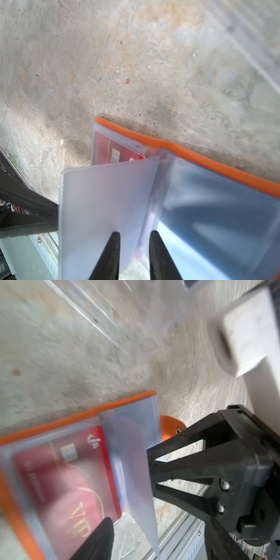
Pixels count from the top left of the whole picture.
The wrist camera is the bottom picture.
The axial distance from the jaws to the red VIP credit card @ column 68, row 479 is 0.033 meters.
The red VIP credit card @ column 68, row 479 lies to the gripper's left.
